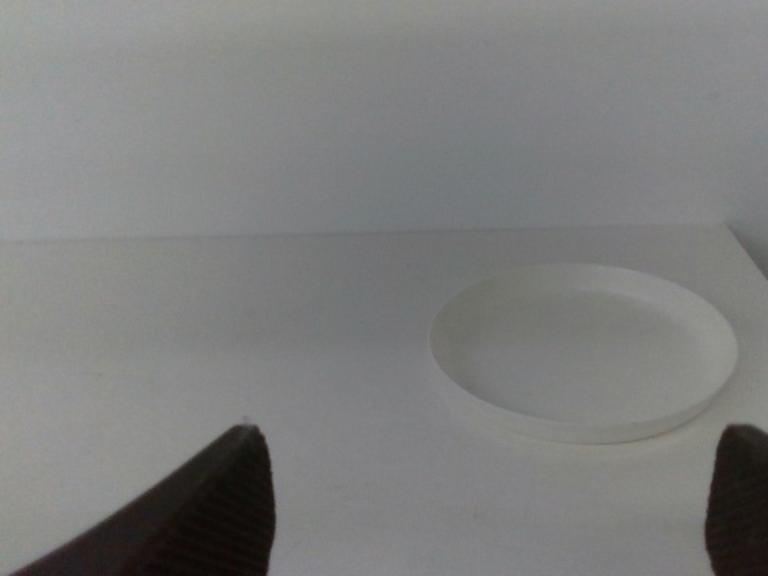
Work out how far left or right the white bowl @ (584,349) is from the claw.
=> Right 3.0 inches.
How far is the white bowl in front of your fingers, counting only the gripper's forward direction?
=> 12.6 inches.
